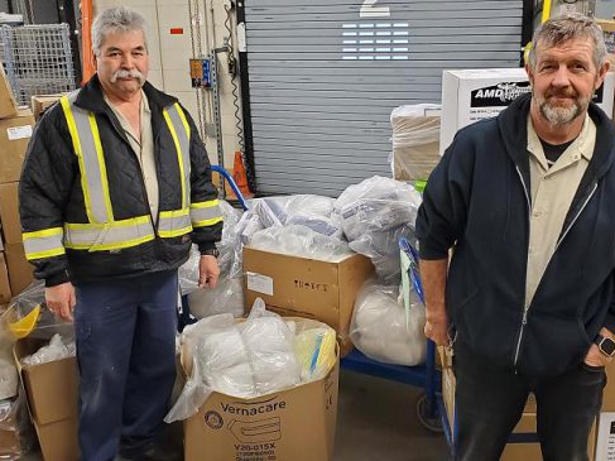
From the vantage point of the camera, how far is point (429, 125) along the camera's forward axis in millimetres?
2857

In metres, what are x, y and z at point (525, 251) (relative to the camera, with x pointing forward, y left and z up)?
(1.57, -0.53, -0.05)

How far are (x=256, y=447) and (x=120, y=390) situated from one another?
52 cm

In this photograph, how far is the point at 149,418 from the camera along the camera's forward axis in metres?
2.57

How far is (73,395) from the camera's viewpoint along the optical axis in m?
2.58

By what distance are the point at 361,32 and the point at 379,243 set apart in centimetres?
256

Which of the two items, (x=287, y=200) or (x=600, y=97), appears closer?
(x=600, y=97)

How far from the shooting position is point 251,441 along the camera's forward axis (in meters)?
2.41

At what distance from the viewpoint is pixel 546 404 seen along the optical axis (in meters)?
1.76

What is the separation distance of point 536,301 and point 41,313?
200cm

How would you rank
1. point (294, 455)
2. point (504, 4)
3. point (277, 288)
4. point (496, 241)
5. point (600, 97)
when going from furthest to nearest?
point (504, 4), point (277, 288), point (294, 455), point (600, 97), point (496, 241)

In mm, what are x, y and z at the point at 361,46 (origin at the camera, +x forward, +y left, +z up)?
(4882, -403, 1365)

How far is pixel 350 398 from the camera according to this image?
3.09 metres

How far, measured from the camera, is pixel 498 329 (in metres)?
1.62

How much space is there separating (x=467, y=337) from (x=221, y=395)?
1.02 meters

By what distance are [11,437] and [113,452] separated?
489 mm

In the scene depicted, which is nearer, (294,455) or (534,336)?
(534,336)

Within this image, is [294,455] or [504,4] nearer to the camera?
[294,455]

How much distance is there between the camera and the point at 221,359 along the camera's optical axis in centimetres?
241

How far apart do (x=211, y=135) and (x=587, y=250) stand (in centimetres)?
444

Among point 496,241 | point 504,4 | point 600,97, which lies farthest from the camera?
point 504,4

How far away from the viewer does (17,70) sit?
403 cm

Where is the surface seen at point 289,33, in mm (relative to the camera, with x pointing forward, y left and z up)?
(5109, 133, 1513)
